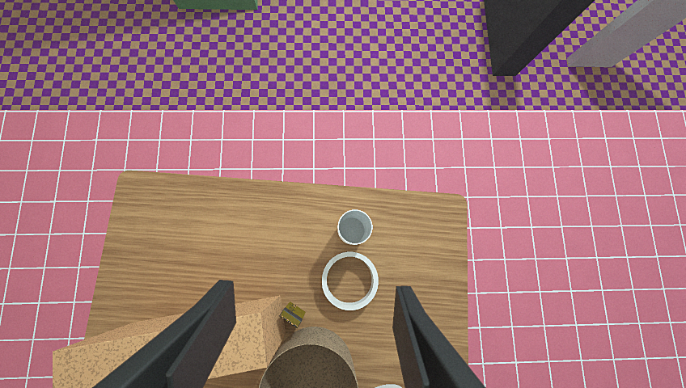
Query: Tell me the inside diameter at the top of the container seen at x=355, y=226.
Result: Roughly 1.9 in
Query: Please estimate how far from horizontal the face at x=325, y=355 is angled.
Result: Roughly 0 deg
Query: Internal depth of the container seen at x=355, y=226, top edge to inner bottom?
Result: Roughly 3.2 in
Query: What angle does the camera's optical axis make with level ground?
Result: Roughly 79 deg
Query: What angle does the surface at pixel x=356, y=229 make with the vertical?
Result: Roughly 90 deg
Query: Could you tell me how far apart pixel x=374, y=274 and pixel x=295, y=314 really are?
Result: Roughly 5.4 in
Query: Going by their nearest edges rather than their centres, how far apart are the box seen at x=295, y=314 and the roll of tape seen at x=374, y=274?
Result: Roughly 1.7 in
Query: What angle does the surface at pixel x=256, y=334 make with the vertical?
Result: Roughly 90 deg
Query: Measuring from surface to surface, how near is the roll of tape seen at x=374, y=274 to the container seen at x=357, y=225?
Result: Roughly 0.5 in
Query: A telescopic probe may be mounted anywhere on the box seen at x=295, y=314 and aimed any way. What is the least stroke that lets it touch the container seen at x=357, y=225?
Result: Roughly 5.0 in
